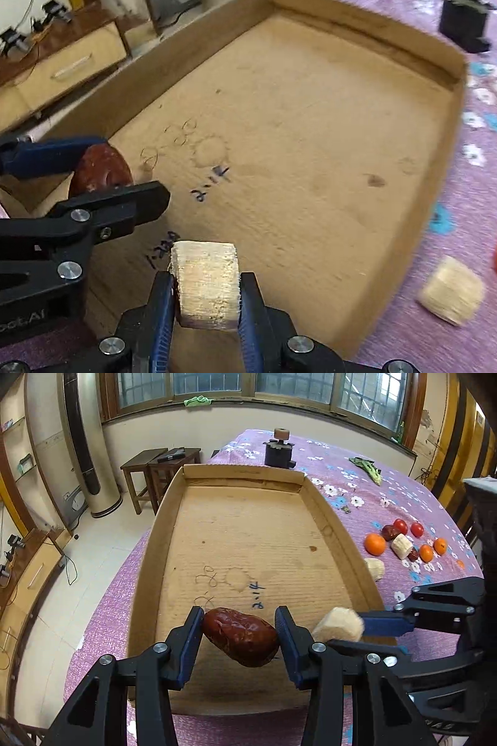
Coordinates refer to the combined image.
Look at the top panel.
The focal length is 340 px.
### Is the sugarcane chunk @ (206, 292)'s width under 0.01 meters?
No.

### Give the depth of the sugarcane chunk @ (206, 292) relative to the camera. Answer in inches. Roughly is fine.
I'd estimate 4 inches.

